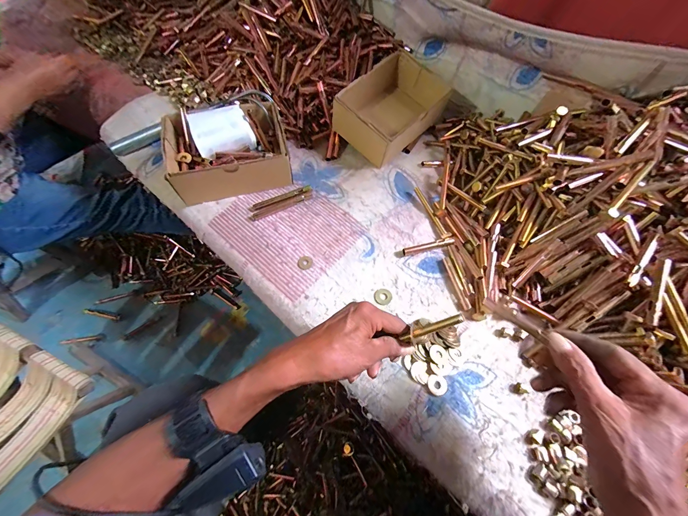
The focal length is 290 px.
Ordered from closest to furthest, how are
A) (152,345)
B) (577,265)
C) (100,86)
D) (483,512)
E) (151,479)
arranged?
(151,479) < (483,512) < (577,265) < (100,86) < (152,345)

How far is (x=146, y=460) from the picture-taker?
0.252m

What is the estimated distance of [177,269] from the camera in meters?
0.939

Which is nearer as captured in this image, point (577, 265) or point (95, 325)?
point (577, 265)

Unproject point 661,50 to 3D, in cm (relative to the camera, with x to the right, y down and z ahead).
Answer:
(45.6, -29.8, 42.0)

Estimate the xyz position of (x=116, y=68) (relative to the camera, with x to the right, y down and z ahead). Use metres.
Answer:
(-0.501, -0.416, 0.643)

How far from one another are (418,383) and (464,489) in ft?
0.371

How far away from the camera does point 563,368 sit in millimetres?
245

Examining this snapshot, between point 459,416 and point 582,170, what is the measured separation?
37.3 centimetres

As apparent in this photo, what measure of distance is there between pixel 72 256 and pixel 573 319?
1.258 metres

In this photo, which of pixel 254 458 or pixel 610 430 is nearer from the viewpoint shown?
pixel 610 430

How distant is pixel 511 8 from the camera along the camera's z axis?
1.666 ft

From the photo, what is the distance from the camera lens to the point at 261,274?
1.429 ft

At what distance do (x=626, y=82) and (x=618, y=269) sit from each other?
1.073 feet

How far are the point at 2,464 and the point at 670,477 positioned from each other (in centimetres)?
81.7

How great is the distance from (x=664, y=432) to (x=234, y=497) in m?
0.806

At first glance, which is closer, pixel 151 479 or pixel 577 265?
pixel 151 479

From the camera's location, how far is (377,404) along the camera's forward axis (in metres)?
0.360

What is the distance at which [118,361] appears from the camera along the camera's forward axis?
83.2 centimetres

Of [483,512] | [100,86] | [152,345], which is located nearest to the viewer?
[483,512]

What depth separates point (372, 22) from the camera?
645mm

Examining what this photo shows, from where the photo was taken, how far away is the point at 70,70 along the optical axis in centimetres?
61.1

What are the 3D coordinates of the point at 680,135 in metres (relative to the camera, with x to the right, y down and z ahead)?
(0.440, -0.160, 0.382)
